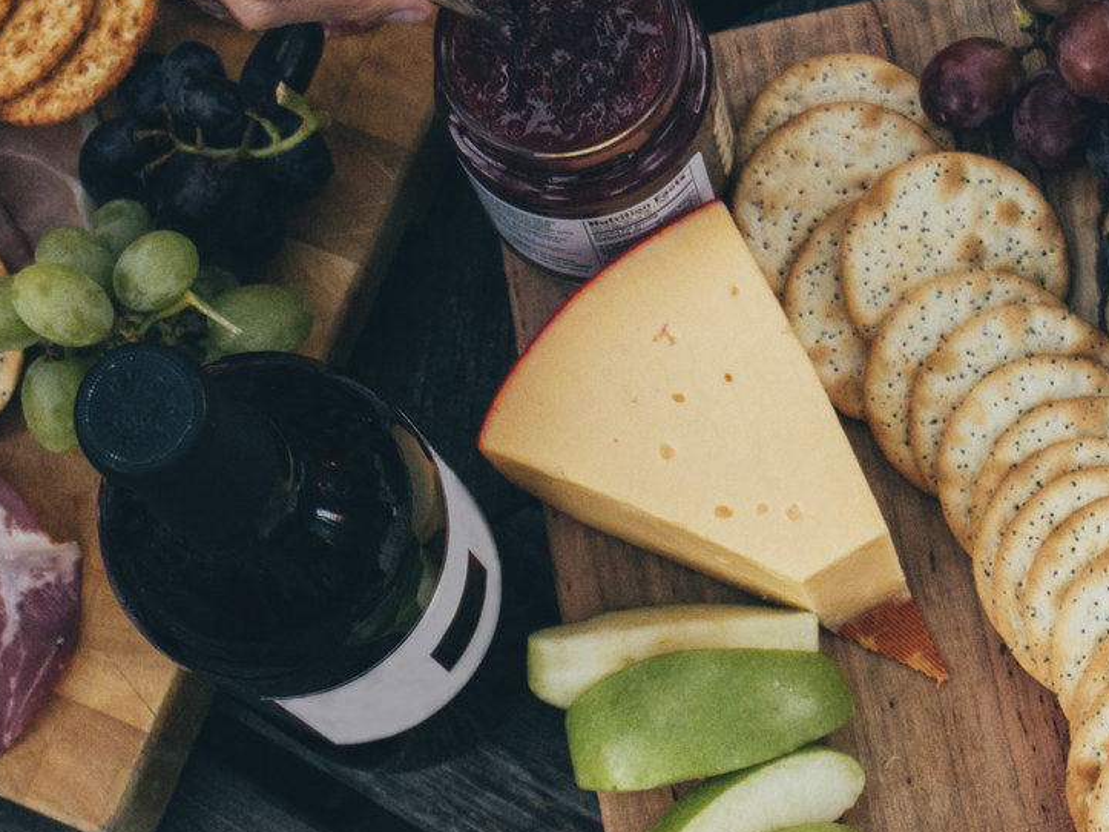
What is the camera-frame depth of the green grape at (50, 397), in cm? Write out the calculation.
Opposite edges: (63, 355), (50, 451)
True size across the line of sight ≈ 2.5 cm
Size in the image = √((63 - 50)² + (451 - 355)²) = 97 px
Focal length ≈ 3250 px
Distance = focal length · true size / size in the image = 3250 · 2.5 / 97 = 83.8 cm
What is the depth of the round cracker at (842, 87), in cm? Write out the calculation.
Opposite edges: (737, 127), (918, 90)
True size across the line of sight ≈ 4.9 cm
Size in the image = √((918 - 737)² + (127 - 90)²) = 185 px
Distance = focal length · true size / size in the image = 3250 · 4.9 / 185 = 86.1 cm
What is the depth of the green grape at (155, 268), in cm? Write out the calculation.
Opposite edges: (156, 229), (156, 316)
True size across the line of sight ≈ 2.1 cm
Size in the image = 316 - 229 = 87 px
Distance = focal length · true size / size in the image = 3250 · 2.1 / 87 = 78.4 cm
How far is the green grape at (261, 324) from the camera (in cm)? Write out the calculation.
Opposite edges: (210, 314), (312, 314)
True size across the line of sight ≈ 2.5 cm
Size in the image = 312 - 210 = 102 px
Distance = focal length · true size / size in the image = 3250 · 2.5 / 102 = 79.7 cm
